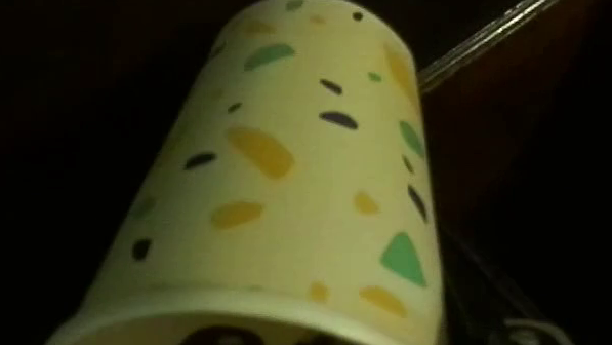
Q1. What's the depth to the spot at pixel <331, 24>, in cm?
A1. ~20.3 centimetres.

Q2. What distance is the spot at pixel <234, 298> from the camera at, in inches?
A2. ~4.7 inches.

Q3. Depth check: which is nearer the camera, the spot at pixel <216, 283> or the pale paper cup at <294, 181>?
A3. The spot at pixel <216, 283>.

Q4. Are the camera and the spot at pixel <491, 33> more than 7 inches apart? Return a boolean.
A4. True

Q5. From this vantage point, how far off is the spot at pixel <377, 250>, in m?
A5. ~0.137 metres.

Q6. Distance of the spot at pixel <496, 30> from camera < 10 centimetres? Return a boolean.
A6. False

